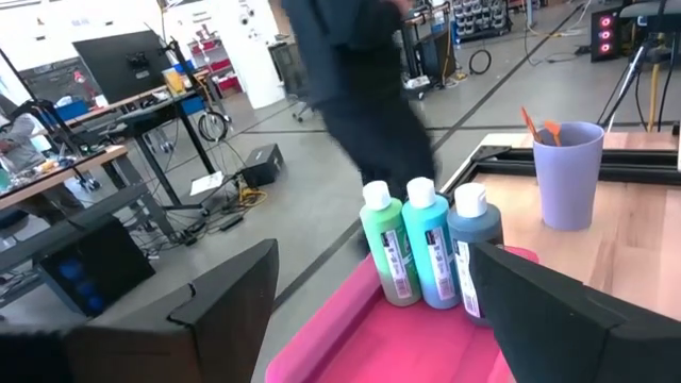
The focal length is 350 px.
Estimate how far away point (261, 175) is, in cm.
324.1
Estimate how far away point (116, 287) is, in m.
2.25
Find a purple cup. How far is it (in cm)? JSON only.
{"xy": [570, 169], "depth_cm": 41.6}
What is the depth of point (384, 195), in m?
0.38
